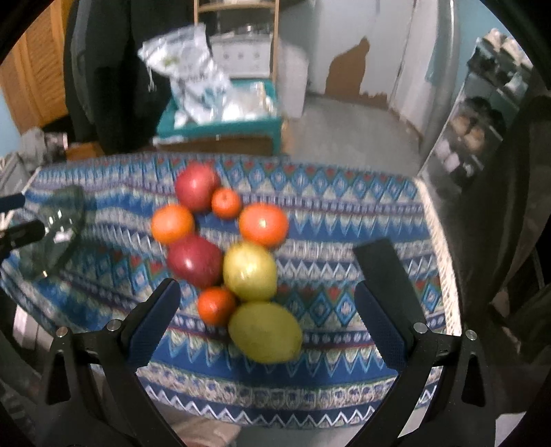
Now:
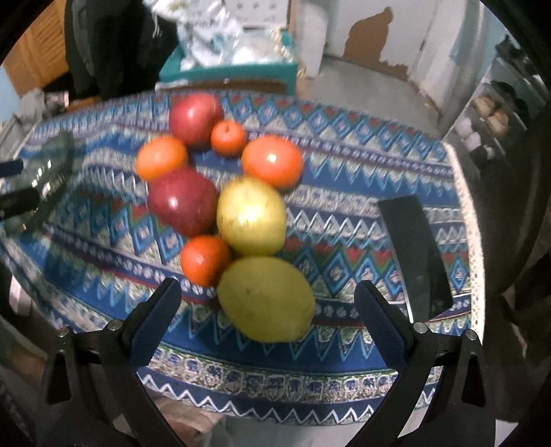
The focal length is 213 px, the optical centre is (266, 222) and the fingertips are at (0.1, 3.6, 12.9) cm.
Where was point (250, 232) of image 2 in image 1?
[250, 284]
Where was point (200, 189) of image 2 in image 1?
[209, 253]
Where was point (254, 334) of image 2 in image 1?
[257, 357]
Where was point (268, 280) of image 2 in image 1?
[265, 318]
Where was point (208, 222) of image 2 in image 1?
[217, 277]
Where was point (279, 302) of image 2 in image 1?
[275, 333]
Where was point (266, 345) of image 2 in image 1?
[268, 367]
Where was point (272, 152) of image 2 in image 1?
[262, 218]
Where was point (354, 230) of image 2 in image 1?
[333, 274]
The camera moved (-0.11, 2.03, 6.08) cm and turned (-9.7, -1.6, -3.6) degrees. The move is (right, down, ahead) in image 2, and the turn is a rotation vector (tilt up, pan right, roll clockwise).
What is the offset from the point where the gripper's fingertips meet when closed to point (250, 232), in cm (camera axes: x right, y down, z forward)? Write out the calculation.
Same point in image 1: (250, 284)
Lens distortion: too large to triangulate
Estimated depth ≈ 17.4 cm
Right of the camera = (x − centre x) × depth ÷ focal length = (250 − 266) × 17.4 ÷ 213 = -1.3 cm
Down from the camera = (y − centre y) × depth ÷ focal length = (232 − 222) × 17.4 ÷ 213 = 0.8 cm
From the fingertips = (right, down, depth) − fingertips = (-1.3, 0.8, 17.4) − (0.1, 3.6, 12.9) = (-1.4, -2.8, 4.5) cm
Would the fingertips close on that exact spot? no
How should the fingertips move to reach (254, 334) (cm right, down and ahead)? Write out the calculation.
Same point in image 1: (257, 357)
Lens distortion: too large to triangulate
Estimated depth ≈ 13.4 cm
Right of the camera ≈ -0.8 cm
Down from the camera ≈ 7.8 cm
From the fingertips = (right, down, depth) − fingertips = (-0.8, 7.8, 13.4) − (0.1, 3.6, 12.9) = (-0.9, 4.2, 0.5) cm
Would the fingertips close on that exact spot? no
